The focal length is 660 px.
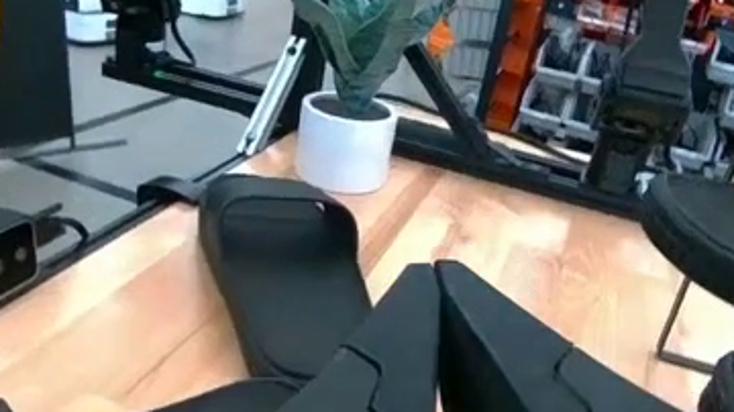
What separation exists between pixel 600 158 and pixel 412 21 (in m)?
0.266

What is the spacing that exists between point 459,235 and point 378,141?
0.385ft

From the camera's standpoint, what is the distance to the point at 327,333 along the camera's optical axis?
38.9 cm

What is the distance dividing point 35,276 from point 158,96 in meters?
2.704

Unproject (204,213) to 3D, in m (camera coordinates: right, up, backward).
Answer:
(-0.120, -0.005, -0.489)

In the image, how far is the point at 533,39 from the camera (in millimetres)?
2251

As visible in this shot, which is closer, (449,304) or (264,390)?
(449,304)

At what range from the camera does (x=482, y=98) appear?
95.39 inches

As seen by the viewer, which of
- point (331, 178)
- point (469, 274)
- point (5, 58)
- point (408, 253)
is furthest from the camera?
point (5, 58)

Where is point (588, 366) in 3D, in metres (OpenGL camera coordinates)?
(0.023, -0.017, -0.069)

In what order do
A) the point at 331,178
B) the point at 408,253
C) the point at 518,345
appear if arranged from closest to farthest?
the point at 518,345, the point at 408,253, the point at 331,178

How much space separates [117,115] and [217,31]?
1.026 m

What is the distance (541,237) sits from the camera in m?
0.610

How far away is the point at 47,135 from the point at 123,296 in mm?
2187

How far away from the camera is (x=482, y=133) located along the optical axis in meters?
0.710

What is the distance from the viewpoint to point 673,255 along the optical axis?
247 millimetres

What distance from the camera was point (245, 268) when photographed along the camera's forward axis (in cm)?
43.7

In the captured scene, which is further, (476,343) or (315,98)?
(315,98)

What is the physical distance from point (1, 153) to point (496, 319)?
2488 millimetres

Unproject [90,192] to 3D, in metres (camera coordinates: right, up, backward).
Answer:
(-0.876, 0.044, -2.089)

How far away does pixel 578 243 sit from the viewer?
1.999ft

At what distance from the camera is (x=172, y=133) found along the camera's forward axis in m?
2.616

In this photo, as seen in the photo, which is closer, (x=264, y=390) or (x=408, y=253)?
(x=264, y=390)
